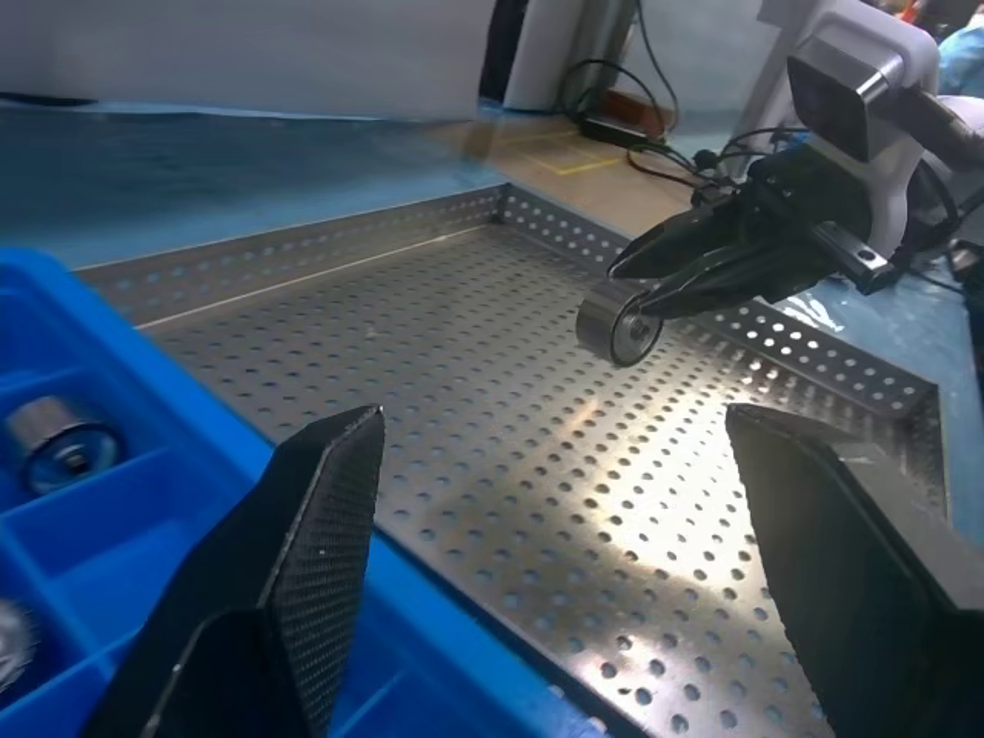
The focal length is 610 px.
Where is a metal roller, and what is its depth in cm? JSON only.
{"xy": [617, 331], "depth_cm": 24.4}
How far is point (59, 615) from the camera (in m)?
0.15
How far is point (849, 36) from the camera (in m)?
0.21
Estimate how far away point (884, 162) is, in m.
0.23
